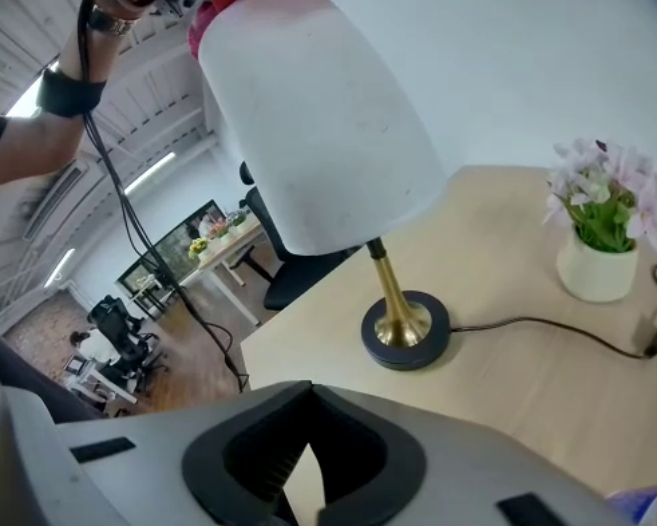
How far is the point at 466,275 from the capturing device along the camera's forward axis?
31.2 centimetres

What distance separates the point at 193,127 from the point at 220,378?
160.49 inches

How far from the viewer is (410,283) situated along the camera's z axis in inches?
14.13

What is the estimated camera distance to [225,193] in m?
3.476

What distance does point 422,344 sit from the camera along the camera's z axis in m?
0.233

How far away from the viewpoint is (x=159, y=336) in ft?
8.245

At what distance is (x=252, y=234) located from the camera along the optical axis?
1.428 metres

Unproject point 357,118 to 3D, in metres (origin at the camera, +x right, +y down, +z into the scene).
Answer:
(0.017, -0.081, 0.101)

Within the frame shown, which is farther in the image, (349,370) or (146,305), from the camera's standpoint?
(146,305)

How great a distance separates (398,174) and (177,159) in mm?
4347

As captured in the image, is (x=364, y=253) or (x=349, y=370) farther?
(x=364, y=253)

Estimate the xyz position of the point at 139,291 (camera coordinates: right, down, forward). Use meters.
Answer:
(-3.536, 0.456, 2.848)

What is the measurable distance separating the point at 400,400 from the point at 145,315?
457.7cm

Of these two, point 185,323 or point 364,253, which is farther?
point 185,323

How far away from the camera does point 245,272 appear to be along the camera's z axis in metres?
2.744

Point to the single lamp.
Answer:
(323, 115)

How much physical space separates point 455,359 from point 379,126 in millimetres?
265

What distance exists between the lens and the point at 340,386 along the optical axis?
0.258 metres
